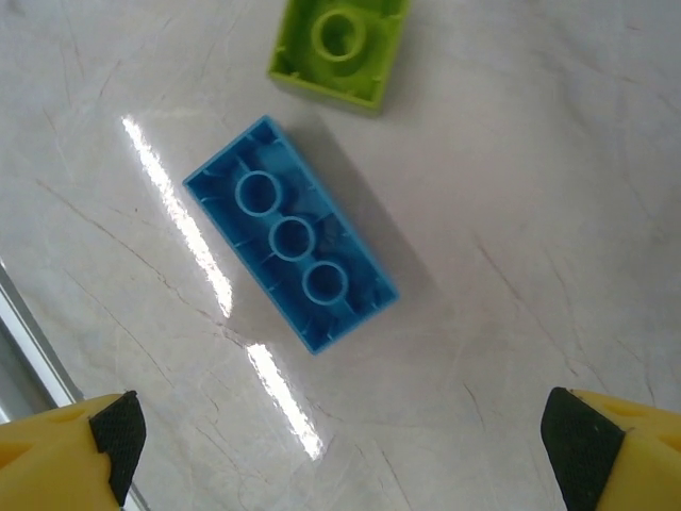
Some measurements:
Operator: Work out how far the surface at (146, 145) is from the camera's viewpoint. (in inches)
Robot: roughly 5.6 inches
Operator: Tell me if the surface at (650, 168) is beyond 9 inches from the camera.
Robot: nope
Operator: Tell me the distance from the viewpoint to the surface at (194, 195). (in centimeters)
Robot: roughly 11.8 centimeters
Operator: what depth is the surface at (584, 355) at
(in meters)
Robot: roughly 0.141 meters
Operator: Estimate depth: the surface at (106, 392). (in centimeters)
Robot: roughly 15.7 centimeters
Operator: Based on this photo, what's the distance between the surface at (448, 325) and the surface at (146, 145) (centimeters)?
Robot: roughly 12.0 centimeters
